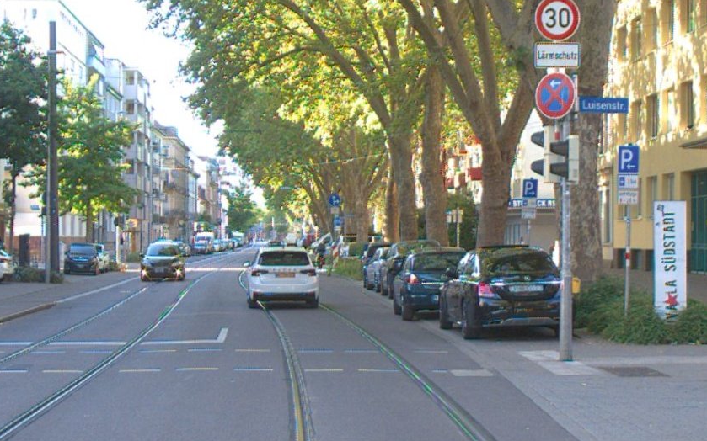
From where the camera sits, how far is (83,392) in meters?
14.1

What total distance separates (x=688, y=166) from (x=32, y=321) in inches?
1335

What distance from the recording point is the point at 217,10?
189 ft

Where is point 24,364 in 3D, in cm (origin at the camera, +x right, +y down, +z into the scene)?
(-426, 179, 1750)

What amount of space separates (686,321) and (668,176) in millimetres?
37979

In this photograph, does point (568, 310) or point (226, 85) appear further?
point (226, 85)

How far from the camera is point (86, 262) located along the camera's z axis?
65927 millimetres

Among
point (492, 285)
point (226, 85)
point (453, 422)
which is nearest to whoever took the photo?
point (453, 422)

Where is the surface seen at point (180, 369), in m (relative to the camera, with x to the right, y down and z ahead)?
(-2.13, 1.75, 16.74)

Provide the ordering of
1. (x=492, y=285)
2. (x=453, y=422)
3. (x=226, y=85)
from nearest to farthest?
1. (x=453, y=422)
2. (x=492, y=285)
3. (x=226, y=85)

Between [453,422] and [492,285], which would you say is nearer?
[453,422]

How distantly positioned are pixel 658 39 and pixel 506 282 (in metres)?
39.4

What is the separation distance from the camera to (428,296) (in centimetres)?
2787

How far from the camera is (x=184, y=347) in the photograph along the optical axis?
66.5 feet

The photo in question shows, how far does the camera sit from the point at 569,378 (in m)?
15.9

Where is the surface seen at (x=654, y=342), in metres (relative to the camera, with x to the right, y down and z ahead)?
(4.50, 1.75, 20.44)

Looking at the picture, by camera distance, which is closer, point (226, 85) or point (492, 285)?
point (492, 285)

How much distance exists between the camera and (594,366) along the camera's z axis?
17.3 m

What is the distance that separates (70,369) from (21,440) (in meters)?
6.05

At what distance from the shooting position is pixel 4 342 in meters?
21.5

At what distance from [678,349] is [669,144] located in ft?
127

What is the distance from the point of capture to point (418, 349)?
20.0 m

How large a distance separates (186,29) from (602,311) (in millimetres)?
49979
